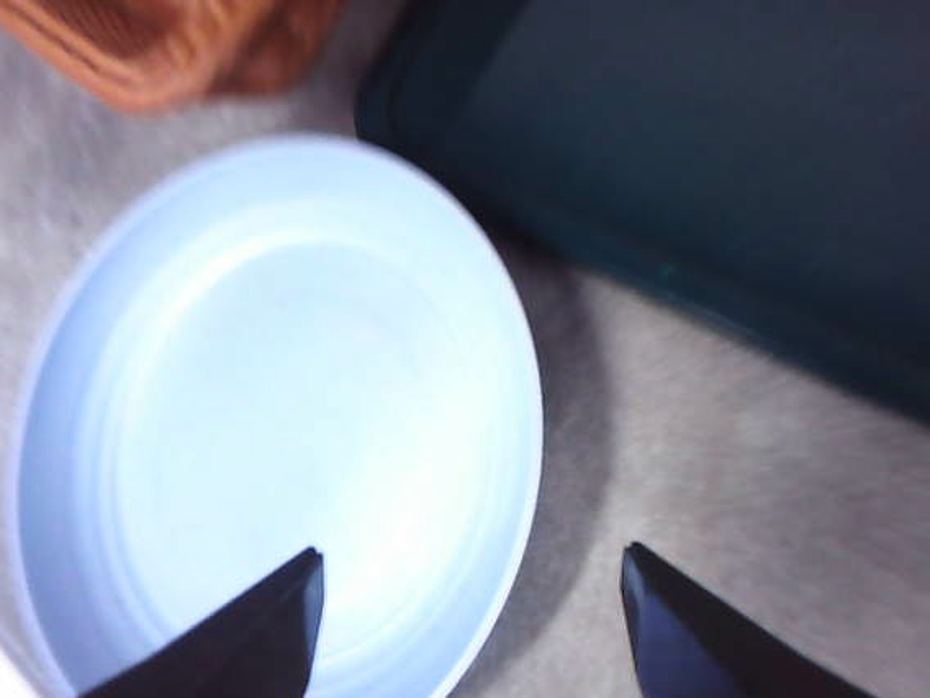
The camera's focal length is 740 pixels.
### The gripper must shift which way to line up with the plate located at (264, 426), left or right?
Left

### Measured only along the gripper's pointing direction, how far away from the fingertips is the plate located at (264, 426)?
0.135 m

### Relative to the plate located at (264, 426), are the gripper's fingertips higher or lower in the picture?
Lower

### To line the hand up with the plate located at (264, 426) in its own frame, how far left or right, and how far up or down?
0.074 m to the left; 0.034 m down

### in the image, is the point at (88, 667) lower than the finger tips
Yes

